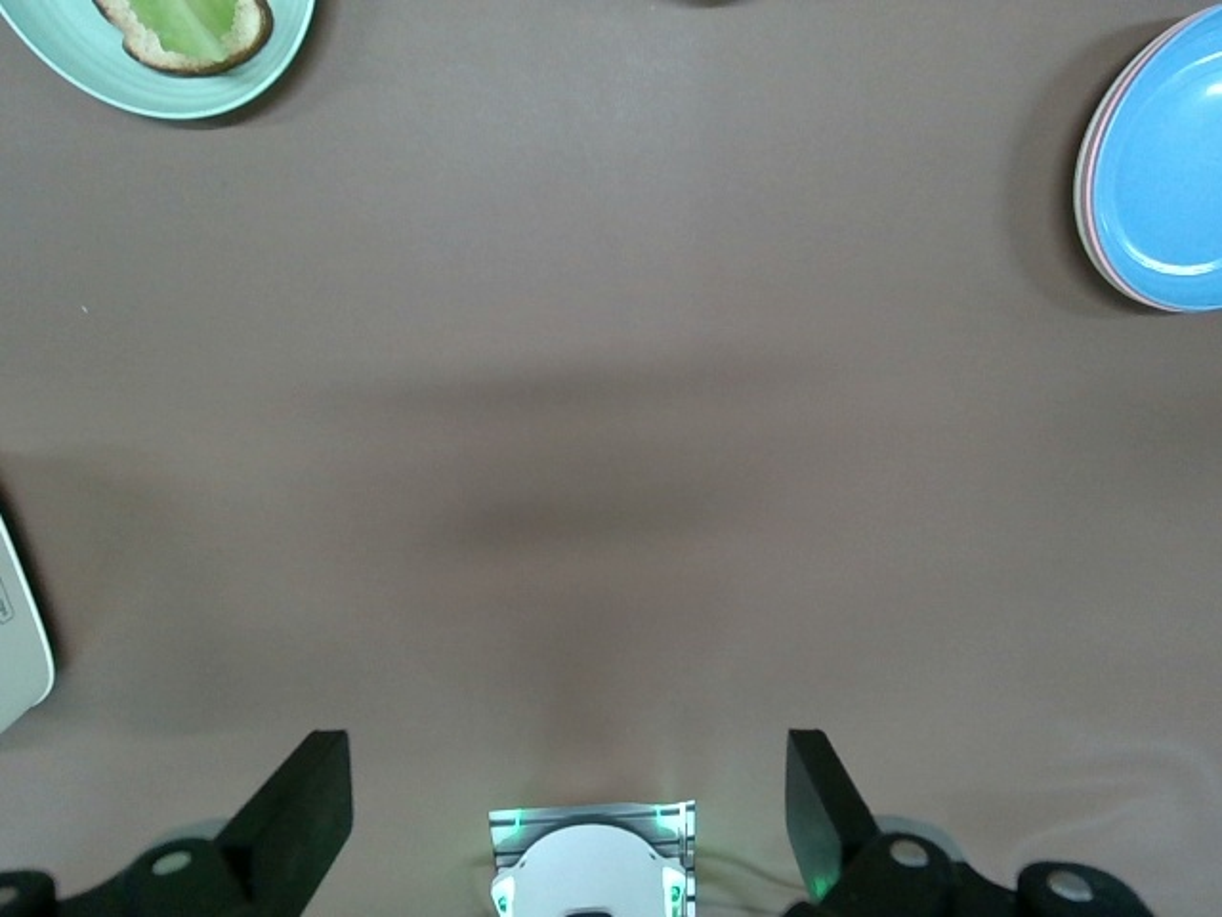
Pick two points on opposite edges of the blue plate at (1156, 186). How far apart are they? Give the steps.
Actual size ≈ 16.6 cm
Edge pixels: (1155, 54), (1155, 304)
Size in pixels = 304 - 54 = 250 px
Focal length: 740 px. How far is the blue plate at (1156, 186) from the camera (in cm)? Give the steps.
Depth = focal length · actual size / size in pixels = 740 · 16.6 / 250 = 49.1 cm
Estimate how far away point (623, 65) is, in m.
0.486
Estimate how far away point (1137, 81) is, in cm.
48.4
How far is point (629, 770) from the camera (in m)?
0.682
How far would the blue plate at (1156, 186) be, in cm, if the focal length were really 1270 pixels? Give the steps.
Depth = focal length · actual size / size in pixels = 1270 · 16.6 / 250 = 84.3 cm
